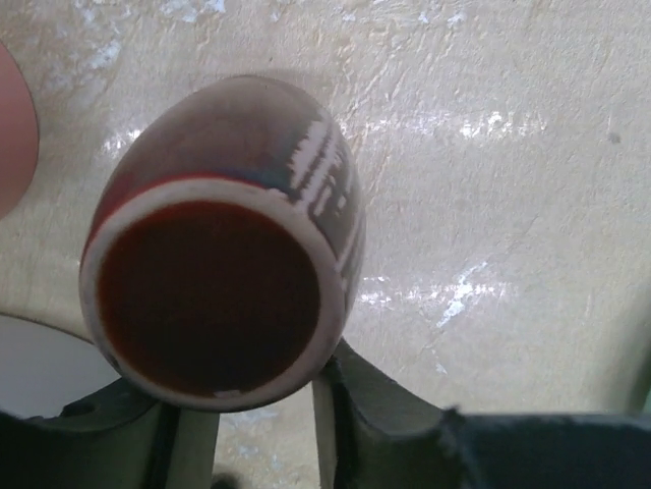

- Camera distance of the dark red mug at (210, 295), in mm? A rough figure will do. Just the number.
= 72
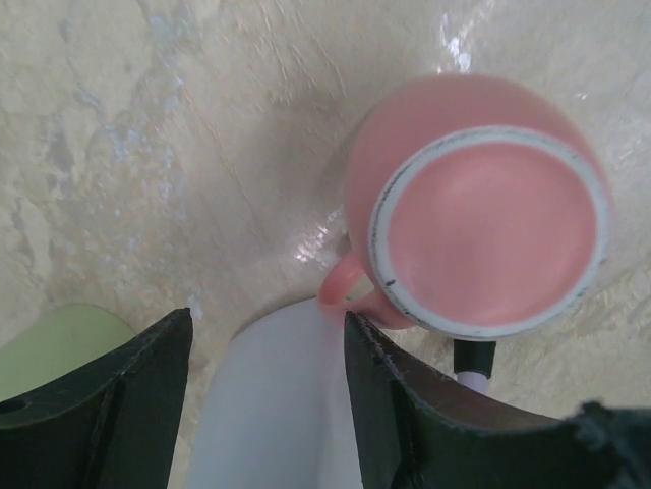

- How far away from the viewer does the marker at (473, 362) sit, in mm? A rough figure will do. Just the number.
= 214
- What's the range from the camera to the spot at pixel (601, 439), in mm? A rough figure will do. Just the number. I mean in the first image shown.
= 34
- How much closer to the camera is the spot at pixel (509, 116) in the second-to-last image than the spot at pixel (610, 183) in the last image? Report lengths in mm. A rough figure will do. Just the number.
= 54
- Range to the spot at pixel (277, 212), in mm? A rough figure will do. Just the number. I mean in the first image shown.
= 68
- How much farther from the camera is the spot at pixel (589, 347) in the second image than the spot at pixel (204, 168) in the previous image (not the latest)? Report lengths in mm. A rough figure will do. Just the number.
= 160
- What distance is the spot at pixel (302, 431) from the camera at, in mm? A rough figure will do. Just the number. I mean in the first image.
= 185
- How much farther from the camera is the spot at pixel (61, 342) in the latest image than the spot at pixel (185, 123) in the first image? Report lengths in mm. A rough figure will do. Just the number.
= 155
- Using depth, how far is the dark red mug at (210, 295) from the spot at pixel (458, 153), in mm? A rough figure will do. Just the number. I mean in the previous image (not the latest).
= 107
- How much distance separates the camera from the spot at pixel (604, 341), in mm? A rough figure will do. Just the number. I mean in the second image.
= 226
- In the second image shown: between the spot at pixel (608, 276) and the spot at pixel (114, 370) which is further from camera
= spot at pixel (608, 276)
